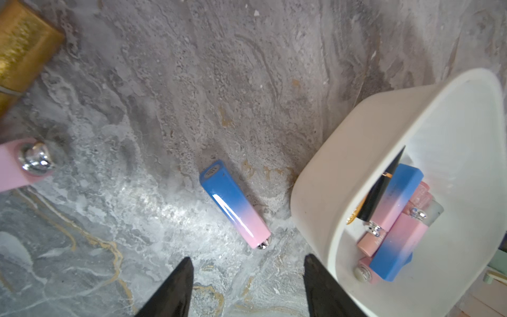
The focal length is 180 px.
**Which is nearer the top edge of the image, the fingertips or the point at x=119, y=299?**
the fingertips

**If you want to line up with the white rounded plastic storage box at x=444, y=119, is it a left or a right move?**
right

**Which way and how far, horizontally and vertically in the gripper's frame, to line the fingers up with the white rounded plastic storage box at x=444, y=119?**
6.5 inches to the right and 2.0 inches up

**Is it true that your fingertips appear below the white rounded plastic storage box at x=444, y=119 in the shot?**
yes

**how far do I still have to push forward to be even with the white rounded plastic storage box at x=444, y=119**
3.4 inches

